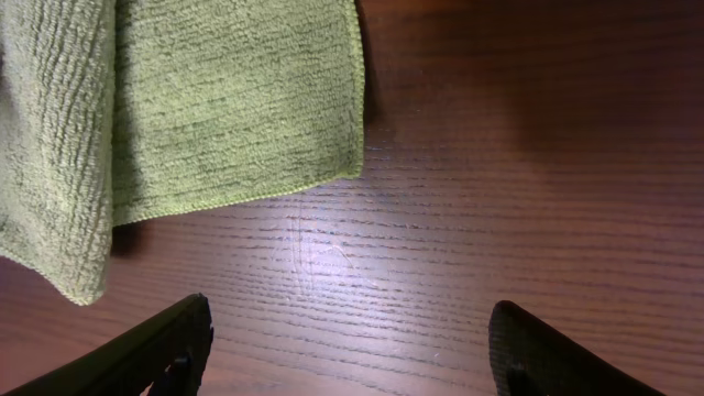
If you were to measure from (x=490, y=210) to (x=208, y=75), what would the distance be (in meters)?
0.127

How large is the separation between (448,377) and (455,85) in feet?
0.432

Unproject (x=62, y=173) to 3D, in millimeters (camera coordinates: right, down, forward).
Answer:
(-120, -10, 148)

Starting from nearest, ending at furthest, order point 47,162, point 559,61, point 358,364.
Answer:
point 559,61 → point 47,162 → point 358,364

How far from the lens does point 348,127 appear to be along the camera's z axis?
0.448 ft

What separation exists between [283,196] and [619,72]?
13.2 cm

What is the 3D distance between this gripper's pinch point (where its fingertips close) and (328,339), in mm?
89

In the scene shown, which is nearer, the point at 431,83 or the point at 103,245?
the point at 431,83

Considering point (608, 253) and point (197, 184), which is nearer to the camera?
point (608, 253)

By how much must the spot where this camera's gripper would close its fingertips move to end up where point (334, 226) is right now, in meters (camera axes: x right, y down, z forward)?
(-0.006, -0.022, 0.062)

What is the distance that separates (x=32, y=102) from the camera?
5.59 inches

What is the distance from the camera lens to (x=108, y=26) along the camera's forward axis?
0.144m

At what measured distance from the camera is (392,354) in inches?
6.69

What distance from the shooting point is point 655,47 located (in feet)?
0.367

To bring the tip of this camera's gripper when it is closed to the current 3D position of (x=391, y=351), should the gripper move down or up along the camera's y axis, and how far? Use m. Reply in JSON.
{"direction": "down", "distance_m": 0.039}

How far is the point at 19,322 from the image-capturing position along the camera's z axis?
0.752ft

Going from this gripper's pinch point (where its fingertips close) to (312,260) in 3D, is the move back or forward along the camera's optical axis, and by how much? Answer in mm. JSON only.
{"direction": "forward", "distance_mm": 70}

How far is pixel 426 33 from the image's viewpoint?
12.6cm

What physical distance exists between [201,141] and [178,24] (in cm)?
4.8

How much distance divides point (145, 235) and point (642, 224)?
21.9cm

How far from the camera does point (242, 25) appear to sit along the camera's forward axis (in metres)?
0.140

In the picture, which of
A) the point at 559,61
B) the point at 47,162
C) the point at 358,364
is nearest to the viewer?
the point at 559,61

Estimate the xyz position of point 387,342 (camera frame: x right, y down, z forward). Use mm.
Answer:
(18, 69, 168)

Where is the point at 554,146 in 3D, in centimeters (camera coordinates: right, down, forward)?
(7.4, -1.8, 12.7)

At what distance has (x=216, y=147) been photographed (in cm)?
15.8

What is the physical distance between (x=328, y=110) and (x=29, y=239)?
0.164 m
